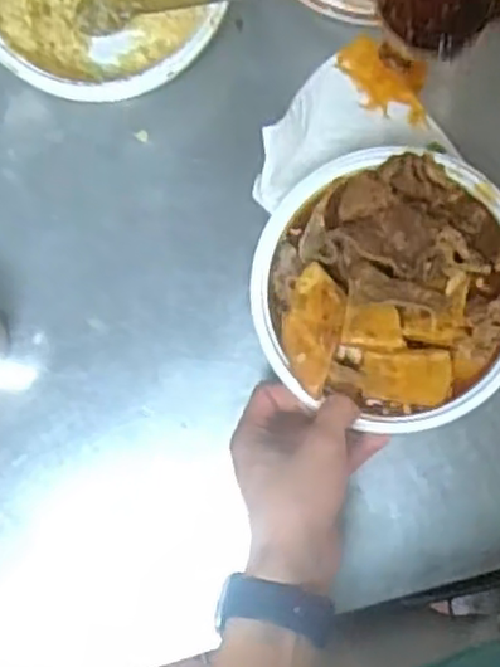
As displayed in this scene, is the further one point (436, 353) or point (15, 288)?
point (15, 288)

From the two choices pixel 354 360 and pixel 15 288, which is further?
pixel 15 288

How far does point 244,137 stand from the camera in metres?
0.625

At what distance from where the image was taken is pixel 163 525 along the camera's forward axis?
601mm

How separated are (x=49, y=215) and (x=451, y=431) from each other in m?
0.317

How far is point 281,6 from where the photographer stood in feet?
2.070

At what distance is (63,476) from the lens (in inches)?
24.17

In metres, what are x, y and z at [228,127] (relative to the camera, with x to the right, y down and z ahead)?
(-0.014, -0.139, 0.628)

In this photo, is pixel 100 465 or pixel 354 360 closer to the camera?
pixel 354 360

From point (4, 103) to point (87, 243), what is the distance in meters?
0.113

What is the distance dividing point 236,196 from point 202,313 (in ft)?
0.273

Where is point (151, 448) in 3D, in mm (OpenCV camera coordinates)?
(-68, 80, 607)

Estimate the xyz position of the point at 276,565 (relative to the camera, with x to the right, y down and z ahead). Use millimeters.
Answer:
(14, 124, 460)

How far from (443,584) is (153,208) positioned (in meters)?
0.328

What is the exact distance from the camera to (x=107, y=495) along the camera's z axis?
0.608 meters

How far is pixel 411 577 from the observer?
581 mm

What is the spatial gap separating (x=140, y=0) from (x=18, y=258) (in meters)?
0.189

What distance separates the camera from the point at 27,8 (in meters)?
0.604

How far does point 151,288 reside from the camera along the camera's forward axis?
627 millimetres

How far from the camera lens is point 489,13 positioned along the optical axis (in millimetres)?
414

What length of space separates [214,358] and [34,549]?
0.185m
